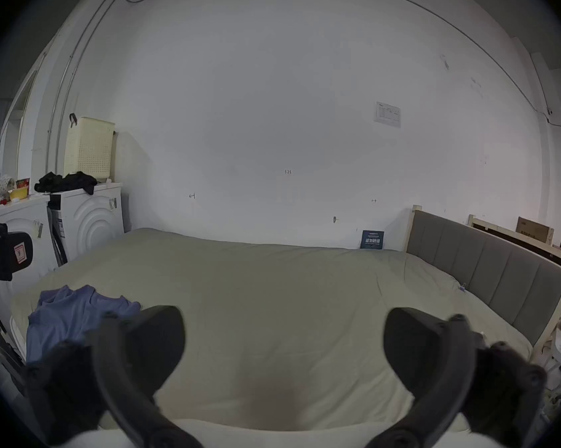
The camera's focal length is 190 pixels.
Input: What's the depth of point (342,101) in this frame (centimetres)? Just the number.
Output: 104.7
Input: Which one is deeper in the image, point (329,279) or point (195,180)?
Output: point (195,180)
Input: What's the distance to point (264,149) from the camera position (centimetres)? Just the number.
Output: 113.8
Input: distance from point (342,101) to point (182,135) (centimetres)? Just the number.
Output: 111.9
Input: Estimate the distance between the camera and point (322,353). (Unit: centimetres) Just the number.
Output: 41.1
Input: Determine the distance from point (264,149) to point (434,126). (Unit: centimetres) Just the number.
Output: 137.3
